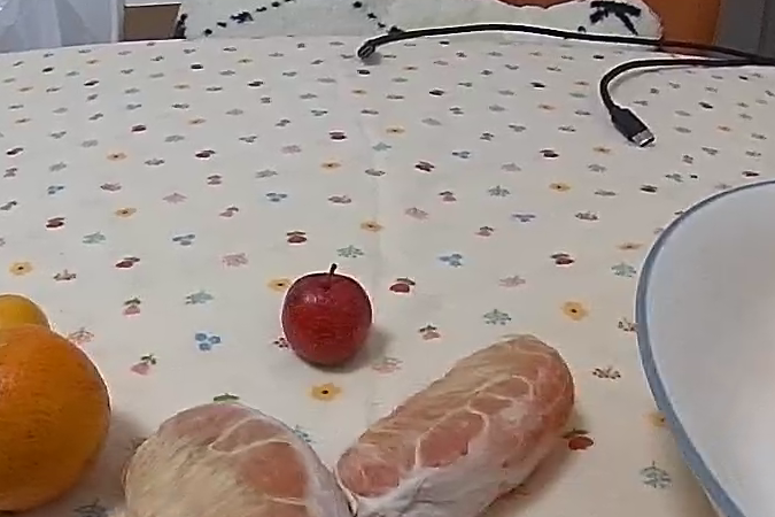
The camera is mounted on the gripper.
**Question:** To make space for a caption beside the orange fruit near (17, 422), away from the red apple-like fruit near (323, 308), should the image be padded on the left or right edge?
**Answer:** Left.

**Question:** Which way would you flick the orange fruit near (17, 422), left or right from the camera's view, to shrink its gap to the red apple-like fruit near (323, 308)?
**Answer:** Right.

